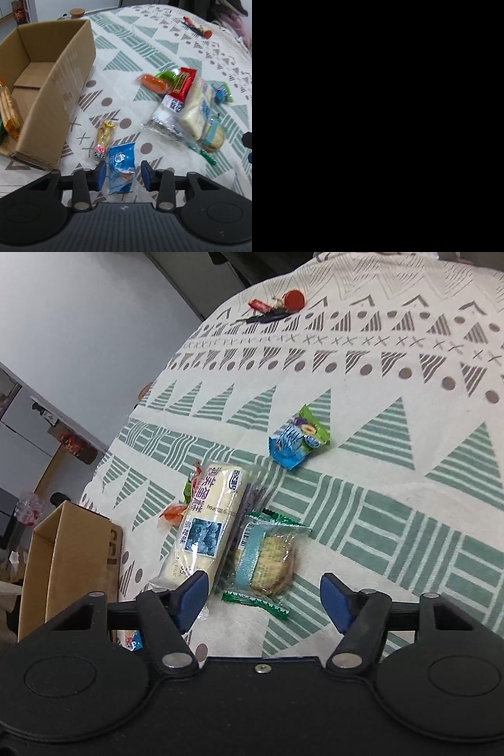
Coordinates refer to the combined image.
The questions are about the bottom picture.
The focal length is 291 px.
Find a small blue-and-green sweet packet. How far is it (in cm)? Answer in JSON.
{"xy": [299, 438], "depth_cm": 25.6}
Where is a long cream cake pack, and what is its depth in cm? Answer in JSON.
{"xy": [206, 519], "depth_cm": 23.7}
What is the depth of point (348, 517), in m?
0.222
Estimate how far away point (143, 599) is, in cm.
8.7
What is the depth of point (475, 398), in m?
0.199
